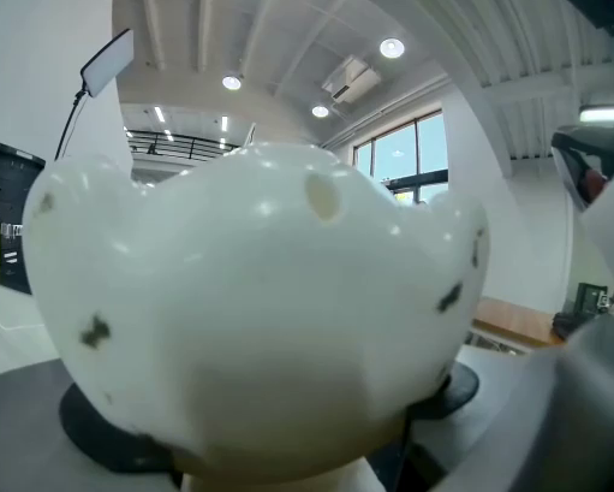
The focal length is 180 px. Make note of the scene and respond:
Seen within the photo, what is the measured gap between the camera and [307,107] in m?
5.61

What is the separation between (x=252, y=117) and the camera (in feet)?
17.26

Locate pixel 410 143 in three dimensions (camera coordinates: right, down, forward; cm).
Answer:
(305.9, -293.5, 463.1)

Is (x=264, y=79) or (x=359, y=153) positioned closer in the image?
(x=264, y=79)

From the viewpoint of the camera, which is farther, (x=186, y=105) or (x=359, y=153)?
(x=359, y=153)

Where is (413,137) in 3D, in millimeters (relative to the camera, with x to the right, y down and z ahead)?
(3138, -3073, 4506)

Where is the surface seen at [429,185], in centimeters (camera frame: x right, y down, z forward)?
(326.5, -157.1, 432.5)

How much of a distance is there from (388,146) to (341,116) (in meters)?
1.84

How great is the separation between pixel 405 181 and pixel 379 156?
1367 millimetres

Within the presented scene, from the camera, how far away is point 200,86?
3.93 metres

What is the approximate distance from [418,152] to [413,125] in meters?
0.88

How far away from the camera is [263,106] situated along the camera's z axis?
520.2 centimetres

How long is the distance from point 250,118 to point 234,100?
797 mm

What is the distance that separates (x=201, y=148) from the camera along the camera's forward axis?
5090 mm

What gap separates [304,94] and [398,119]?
3043mm

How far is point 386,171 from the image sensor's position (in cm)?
536.2

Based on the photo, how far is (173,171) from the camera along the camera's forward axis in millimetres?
4626

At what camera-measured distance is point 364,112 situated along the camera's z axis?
4.91 meters

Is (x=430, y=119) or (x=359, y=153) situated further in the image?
(x=359, y=153)

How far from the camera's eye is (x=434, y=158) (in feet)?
13.40

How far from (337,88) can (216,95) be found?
368.1 cm
